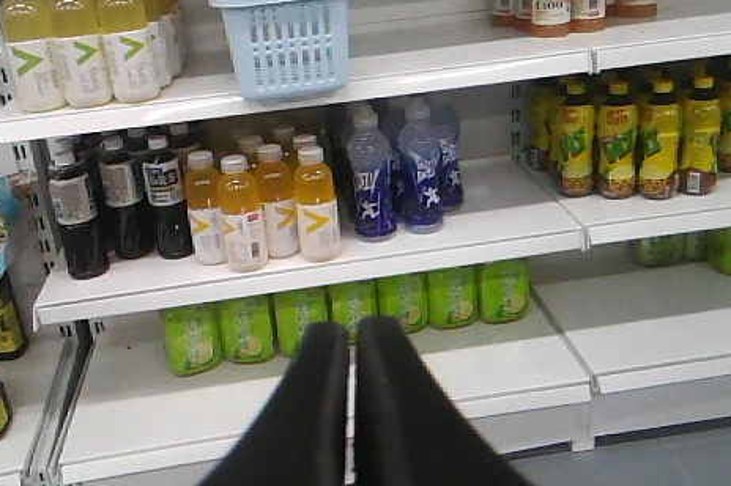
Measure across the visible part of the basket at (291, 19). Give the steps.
Real span ≈ 16.1 cm
Edges: (226, 27), (346, 14)
Apparent span = sqrt((346 - 226)^2 + (27 - 14)^2) = 121 px
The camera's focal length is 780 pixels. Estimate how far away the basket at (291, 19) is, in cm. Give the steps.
Distance = focal length * real span / apparent span = 780 * 16.1 / 121 = 103.8 cm
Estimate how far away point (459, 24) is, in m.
1.458
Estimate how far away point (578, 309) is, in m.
1.516
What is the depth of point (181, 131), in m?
1.288
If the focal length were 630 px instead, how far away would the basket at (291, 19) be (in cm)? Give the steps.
Distance = focal length * real span / apparent span = 630 * 16.1 / 121 = 83.8 cm
